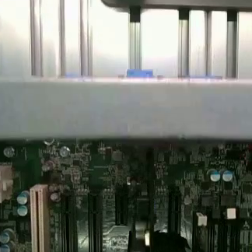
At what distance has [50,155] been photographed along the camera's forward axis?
23.7 centimetres

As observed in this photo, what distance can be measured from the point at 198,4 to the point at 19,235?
229mm

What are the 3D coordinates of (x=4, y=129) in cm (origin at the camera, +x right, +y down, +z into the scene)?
(-3.3, 0.1, 8.5)

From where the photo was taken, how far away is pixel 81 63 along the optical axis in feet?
0.830

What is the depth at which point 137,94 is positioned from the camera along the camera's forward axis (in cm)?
8.4

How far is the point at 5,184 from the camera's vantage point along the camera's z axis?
0.221 metres

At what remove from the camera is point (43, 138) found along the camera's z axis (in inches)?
3.37

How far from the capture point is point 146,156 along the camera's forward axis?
23.4cm

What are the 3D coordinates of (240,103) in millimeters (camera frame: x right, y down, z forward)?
(32, -6, 83)

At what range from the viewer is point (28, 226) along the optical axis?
0.769 feet

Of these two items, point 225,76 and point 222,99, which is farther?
point 225,76

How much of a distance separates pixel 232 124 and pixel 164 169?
0.154 metres

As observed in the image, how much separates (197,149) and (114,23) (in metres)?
0.120

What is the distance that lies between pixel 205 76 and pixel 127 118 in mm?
182

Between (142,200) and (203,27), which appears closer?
(142,200)

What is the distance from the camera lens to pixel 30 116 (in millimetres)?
85

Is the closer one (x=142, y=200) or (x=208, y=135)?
(x=208, y=135)
